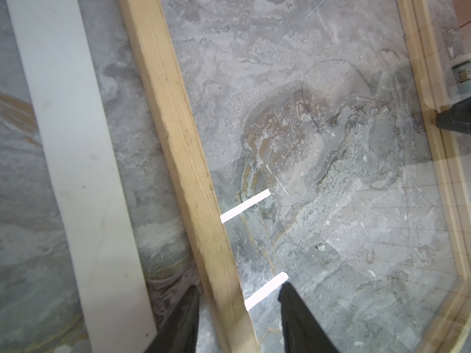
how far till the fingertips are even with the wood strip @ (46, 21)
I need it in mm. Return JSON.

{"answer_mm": 48}

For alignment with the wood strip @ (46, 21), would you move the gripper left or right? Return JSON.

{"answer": "left"}

